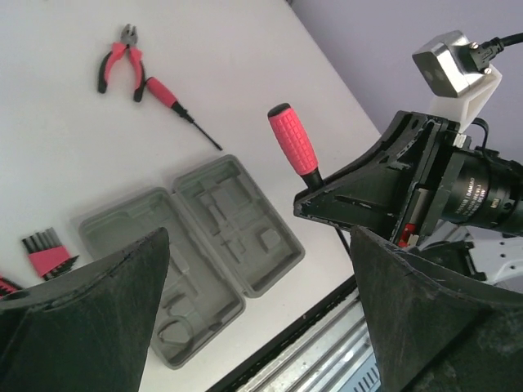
Prompt: Given a 5 cm finger opening, is the red handle seen at (289, 131) narrow enough? Answer yes or no.
Response: Yes

Prompt: Taking the red handle seen at (289, 131) as the fixed target, in which direction, right or left, must the screwdriver seen at (158, 90) travel within the frame?
Response: right

Prompt: Looking at the frame, which way is the screwdriver seen at (158, 90) from the case seen at (233, 247), up or down?
Response: up

Prompt: The case seen at (233, 247) stays put; to reach it, must the red handle seen at (289, 131) move farther from the camera or closer to it?
Response: farther

Prompt: Would a robot that picked up the red handle seen at (289, 131) and carried it to the screwdriver seen at (158, 90) need to move it farther from the camera or closer to the camera?
Response: farther

Prompt: Assuming the red handle seen at (289, 131) stays put, should the case seen at (233, 247) be carried down or up in the picture to reach it?
Response: up

